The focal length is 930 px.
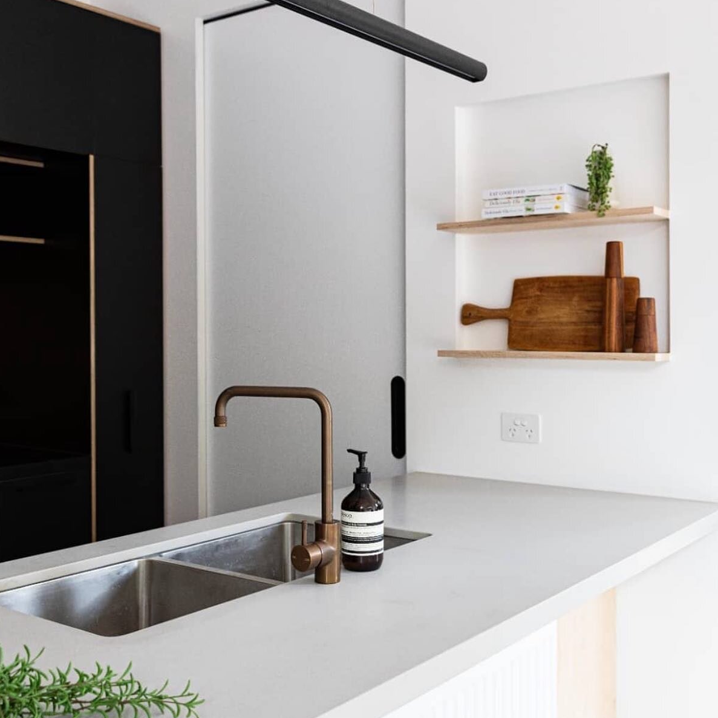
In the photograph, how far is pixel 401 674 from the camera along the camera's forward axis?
3.93 ft

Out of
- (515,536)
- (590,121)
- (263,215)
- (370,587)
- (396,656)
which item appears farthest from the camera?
(263,215)

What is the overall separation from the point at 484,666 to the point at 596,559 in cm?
29

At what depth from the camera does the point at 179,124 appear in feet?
11.3

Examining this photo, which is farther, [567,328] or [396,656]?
[567,328]

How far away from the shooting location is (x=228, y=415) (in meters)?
3.40

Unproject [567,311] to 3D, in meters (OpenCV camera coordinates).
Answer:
(0.57, -0.13, 2.55)

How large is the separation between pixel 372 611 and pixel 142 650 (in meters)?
0.37

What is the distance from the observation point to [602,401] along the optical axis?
8.23 ft

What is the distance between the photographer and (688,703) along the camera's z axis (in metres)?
2.36

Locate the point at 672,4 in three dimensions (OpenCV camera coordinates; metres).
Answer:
(0.79, -0.90, 2.35)

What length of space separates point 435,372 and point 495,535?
0.89 meters

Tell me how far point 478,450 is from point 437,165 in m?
0.86

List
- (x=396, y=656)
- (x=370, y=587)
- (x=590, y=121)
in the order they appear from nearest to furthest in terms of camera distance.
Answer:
(x=396, y=656)
(x=370, y=587)
(x=590, y=121)

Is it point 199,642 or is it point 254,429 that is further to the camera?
point 254,429

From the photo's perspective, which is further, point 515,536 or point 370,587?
point 515,536

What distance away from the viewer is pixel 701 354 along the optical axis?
7.67ft

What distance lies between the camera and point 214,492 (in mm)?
3446

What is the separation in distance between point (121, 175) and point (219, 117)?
42 cm

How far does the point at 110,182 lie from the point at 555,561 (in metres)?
2.21

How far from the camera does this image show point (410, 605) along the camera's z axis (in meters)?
1.49

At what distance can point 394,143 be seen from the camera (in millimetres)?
2931

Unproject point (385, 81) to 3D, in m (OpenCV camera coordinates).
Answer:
(0.08, -0.88, 2.94)
